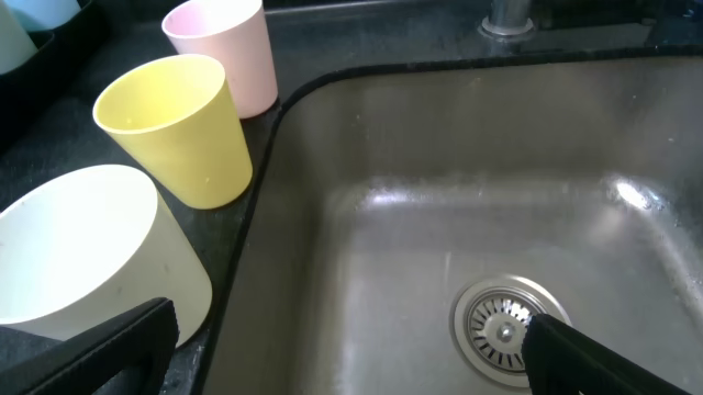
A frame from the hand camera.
If I wanted my jaws lined up with the white cup near column 99, row 256, how far would I slide sideways? Answer in a sentence.
It's 9.9 cm left.

Figure out whether the yellow cup near column 165, row 111 lies left or right of the hand. Tell me briefly.
Left for the yellow cup near column 165, row 111.

Give the along-axis distance from the fingertip plane to the white cup near column 99, row 256. Answer in a sentence.
It's 3.8 cm.

If we only count the gripper's forward direction, how far is the yellow cup near column 165, row 111 from the fingertips? Tell me briefly.
About 17.0 cm.

